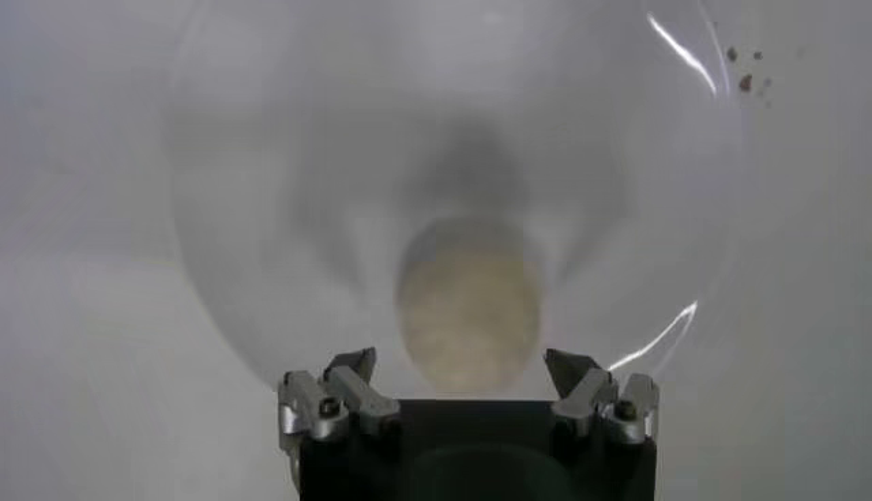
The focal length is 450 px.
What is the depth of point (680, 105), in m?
0.267
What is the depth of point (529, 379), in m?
0.280
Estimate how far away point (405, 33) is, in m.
0.246
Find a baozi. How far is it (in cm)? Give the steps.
Pixel: (468, 305)
Endpoints: (397, 305), (540, 305)
Apparent span = 540 - 397 = 143 px
Actual span ≈ 8.8 cm
Depth = focal length · actual span / apparent span = 450 · 8.8 / 143 = 27.7 cm
